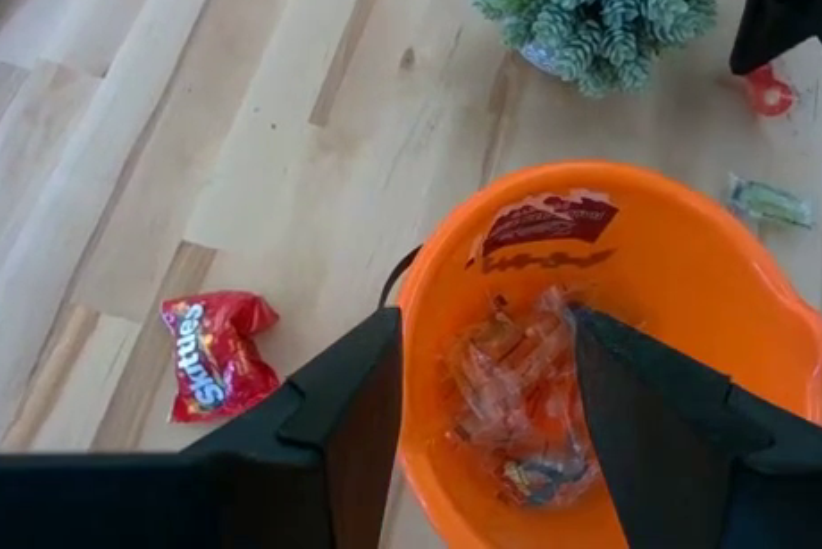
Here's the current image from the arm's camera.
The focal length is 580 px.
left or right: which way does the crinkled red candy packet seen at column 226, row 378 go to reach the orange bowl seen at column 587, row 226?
right
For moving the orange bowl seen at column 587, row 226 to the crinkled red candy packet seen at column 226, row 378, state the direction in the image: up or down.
down
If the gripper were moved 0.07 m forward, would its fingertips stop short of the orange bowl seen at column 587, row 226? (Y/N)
Y.
